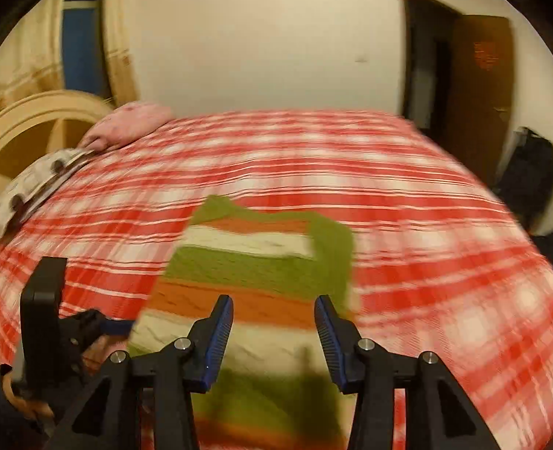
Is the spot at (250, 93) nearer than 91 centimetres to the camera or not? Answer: nope
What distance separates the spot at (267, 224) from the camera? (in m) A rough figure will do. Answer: 0.28 metres
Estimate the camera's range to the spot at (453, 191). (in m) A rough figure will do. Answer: 0.42 metres
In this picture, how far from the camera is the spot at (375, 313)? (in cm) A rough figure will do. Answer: 21 centimetres
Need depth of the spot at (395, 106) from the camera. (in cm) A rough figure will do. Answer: 181 centimetres
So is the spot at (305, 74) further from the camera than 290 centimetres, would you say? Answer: nope
